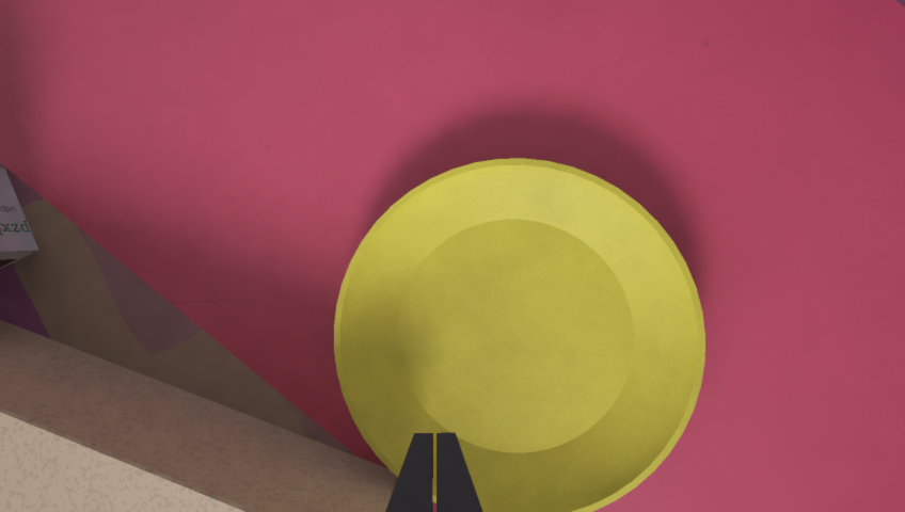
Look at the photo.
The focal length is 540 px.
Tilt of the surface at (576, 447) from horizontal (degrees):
29°
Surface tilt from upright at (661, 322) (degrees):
58°
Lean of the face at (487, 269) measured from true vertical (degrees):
90°
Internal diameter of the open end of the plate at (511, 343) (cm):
12.6 cm
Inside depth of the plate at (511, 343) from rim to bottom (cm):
1.3 cm
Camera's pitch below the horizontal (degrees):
82°
